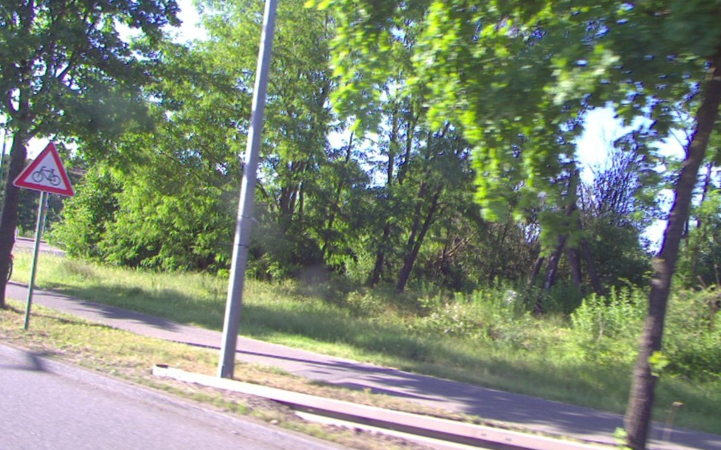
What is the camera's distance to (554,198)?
24.4ft

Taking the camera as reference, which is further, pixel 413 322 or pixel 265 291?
pixel 265 291

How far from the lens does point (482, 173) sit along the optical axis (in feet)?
22.4

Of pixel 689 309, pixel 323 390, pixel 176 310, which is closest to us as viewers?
pixel 323 390

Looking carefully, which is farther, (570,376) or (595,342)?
(595,342)

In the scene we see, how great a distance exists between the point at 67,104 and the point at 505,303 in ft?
36.8

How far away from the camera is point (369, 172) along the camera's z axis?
25879 millimetres

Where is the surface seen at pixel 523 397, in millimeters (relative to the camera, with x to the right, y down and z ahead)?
(2374, 2403, 8679)

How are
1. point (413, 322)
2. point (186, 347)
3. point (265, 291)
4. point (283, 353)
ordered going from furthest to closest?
1. point (265, 291)
2. point (413, 322)
3. point (283, 353)
4. point (186, 347)

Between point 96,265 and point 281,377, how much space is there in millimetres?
19663

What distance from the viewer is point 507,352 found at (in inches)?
530

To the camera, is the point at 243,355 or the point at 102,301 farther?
the point at 102,301

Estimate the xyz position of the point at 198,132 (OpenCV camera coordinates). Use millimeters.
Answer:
(-6225, -3380, 24622)

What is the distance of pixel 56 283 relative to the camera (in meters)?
19.4

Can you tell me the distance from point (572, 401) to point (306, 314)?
855 cm

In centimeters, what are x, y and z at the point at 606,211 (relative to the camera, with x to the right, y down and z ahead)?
(1024, -54, 2555)

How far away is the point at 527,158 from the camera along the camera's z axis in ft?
24.3

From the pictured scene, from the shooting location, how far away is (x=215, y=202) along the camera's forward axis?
23.3 meters

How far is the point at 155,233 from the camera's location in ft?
82.9

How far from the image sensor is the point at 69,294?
53.7ft

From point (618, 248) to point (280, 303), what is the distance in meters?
15.1

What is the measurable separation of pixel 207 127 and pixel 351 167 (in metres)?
5.63

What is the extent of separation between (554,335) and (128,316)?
384 inches
